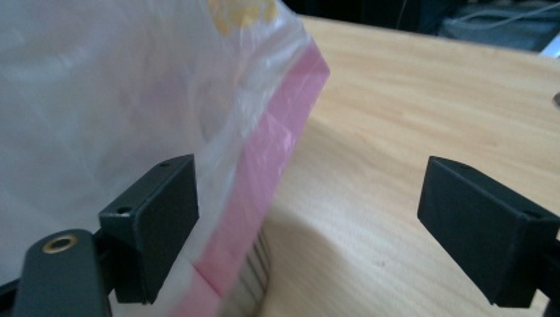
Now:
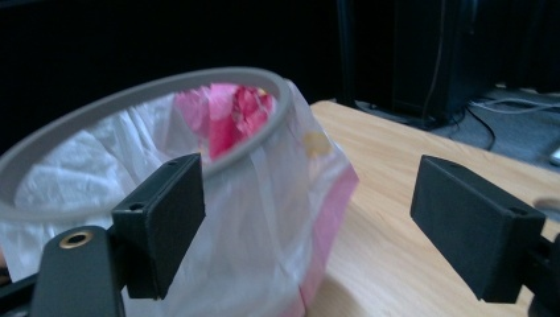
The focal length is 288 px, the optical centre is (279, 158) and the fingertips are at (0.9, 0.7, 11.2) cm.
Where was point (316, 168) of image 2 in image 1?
[250, 45]
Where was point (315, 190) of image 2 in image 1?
[249, 87]
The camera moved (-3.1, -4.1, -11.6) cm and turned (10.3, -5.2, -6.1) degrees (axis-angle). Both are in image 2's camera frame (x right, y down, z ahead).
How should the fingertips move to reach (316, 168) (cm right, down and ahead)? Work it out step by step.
Same point in image 1: (250, 45)
Lens distortion: small
Corrected for the turn = (250, 45) rotated by (-10.3, 5.2, 6.1) degrees = (286, 101)
Disparity in y = 101 − 168 = -67 px
Pixels from centre = 101 − 158 = -57 px
Depth = (focal length × move down − pixels from centre × move ahead) ÷ disparity = (288 × (-4.1) − (-57) × (-11.6)) ÷ (-67) = (-1180.8 − 661.2) ÷ (-67) = -1842 ÷ (-67) = 27.5 cm
Right of the camera = (x − centre x) × depth ÷ focal length = (316 − 279) × 27.5 ÷ 288 = 3.5 cm
Down from the camera = (y − centre y) × depth ÷ focal length = (168 − 158) × 27.5 ÷ 288 = 1.0 cm
From the fingertips = (right, down, depth) − fingertips = (3.5, 1.0, 27.5) − (0.9, 0.7, 11.2) = (2.6, 0.3, 16.3) cm
Between the fingers? no
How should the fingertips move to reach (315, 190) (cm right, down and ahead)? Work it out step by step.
Same point in image 1: (249, 87)
Lens distortion: small
Corrected for the turn = (249, 87) rotated by (-10.3, 5.2, 6.1) degrees = (280, 139)
Disparity in y = 139 − 190 = -51 px
Pixels from centre = 139 − 158 = -19 px
Depth = (focal length × move down − pixels from centre × move ahead) ÷ disparity = (288 × (-4.1) − (-19) × (-11.6)) ÷ (-51) = (-1180.8 − 220.4) ÷ (-51) = -1401.2 ÷ (-51) = 27.5 cm
Right of the camera = (x − centre x) × depth ÷ focal length = (315 − 279) × 27.5 ÷ 288 = 3.4 cm
Down from the camera = (y − centre y) × depth ÷ focal length = (190 − 158) × 27.5 ÷ 288 = 3.1 cm
From the fingertips = (right, down, depth) − fingertips = (3.4, 3.1, 27.5) − (0.9, 0.7, 11.2) = (2.5, 2.4, 16.3) cm
Between the fingers? no
